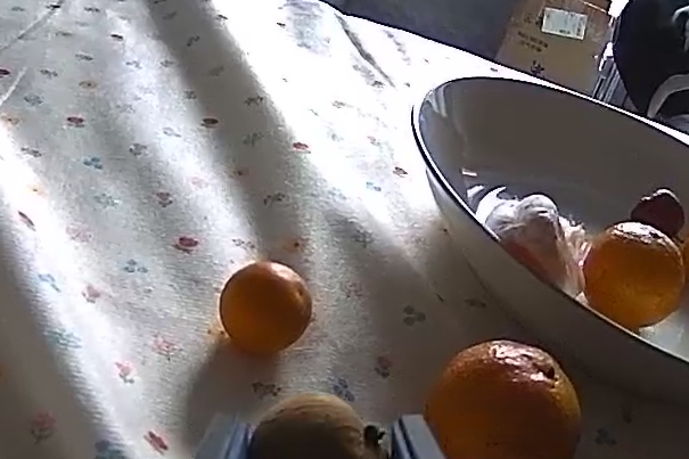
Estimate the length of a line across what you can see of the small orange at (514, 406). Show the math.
Real span ≈ 4.0 cm
Edges: (425, 402), (580, 410)
Apparent span = sqrt((580 - 425)^2 + (410 - 402)^2) = 155 px
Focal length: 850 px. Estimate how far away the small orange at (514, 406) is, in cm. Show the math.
Distance = focal length * real span / apparent span = 850 * 4.0 / 155 = 21.9 cm
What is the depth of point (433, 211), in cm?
33.2
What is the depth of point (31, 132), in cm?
29.1
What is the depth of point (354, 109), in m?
0.388
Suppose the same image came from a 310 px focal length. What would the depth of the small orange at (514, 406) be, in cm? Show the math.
Distance = focal length * real span / apparent span = 310 * 4.0 / 155 = 8.0 cm
